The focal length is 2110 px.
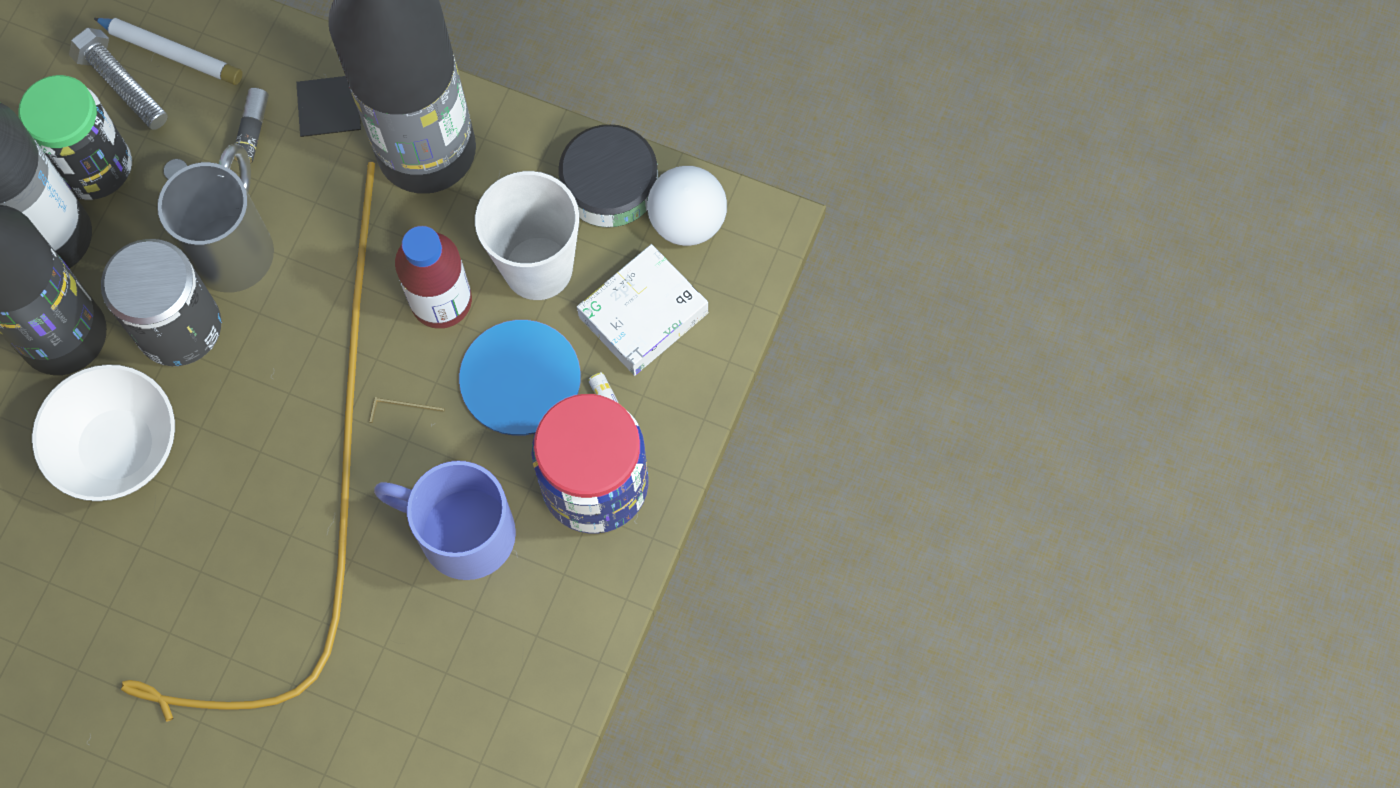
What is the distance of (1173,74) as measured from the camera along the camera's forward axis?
2.577m

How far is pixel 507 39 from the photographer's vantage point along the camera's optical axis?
260.3 centimetres

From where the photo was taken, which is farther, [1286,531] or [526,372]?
[1286,531]

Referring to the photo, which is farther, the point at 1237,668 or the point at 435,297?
the point at 1237,668

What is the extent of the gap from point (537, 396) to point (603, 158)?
213mm

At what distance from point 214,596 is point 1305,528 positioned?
1277mm

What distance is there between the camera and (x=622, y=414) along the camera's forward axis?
164.5 centimetres

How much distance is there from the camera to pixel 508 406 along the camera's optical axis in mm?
1764

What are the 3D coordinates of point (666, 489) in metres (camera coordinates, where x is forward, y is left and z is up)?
(1.743, 0.028, -0.079)

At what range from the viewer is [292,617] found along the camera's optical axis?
171.3 cm

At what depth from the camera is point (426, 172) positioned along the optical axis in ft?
5.875

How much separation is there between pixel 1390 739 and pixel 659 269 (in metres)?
1.076

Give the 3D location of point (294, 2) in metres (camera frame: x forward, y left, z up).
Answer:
(2.622, 0.505, 0.488)

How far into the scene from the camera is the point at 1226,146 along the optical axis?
100.21 inches

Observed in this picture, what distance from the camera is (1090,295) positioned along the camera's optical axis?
8.157 feet

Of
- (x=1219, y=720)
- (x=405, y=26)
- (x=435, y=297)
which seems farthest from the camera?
(x=1219, y=720)

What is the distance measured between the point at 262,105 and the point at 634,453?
0.494m
